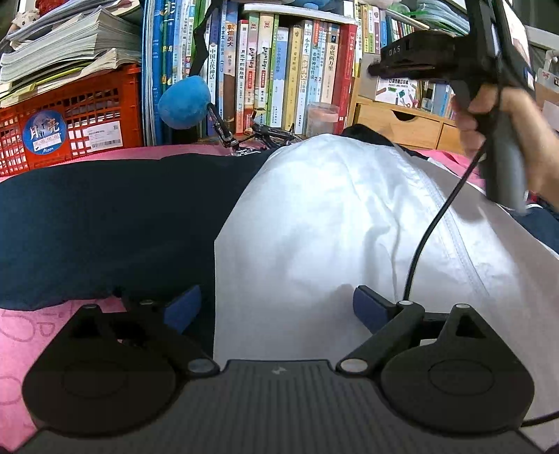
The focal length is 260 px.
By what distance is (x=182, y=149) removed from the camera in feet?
1.157

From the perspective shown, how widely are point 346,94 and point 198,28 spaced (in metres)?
0.279

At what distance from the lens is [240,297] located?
0.151 meters

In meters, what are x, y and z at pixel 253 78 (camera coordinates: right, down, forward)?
(-0.042, -0.251, 0.392)

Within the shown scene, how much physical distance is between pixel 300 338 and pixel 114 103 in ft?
1.284

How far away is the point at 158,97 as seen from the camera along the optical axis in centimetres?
33.5

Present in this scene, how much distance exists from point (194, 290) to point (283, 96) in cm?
41.2

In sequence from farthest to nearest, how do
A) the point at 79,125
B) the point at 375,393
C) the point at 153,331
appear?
1. the point at 79,125
2. the point at 153,331
3. the point at 375,393

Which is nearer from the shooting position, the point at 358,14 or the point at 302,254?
the point at 302,254

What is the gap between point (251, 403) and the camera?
4.7 cm

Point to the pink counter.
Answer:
[21, 342]

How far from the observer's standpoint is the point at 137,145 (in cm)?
35.3

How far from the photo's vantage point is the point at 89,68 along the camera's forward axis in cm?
20.7

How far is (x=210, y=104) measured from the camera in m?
0.319

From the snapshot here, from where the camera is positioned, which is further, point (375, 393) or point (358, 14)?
point (358, 14)

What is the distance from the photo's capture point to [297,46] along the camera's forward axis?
0.386 metres

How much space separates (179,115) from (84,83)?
0.170 metres

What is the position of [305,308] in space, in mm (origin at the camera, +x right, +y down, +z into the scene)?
(16, 48, 146)
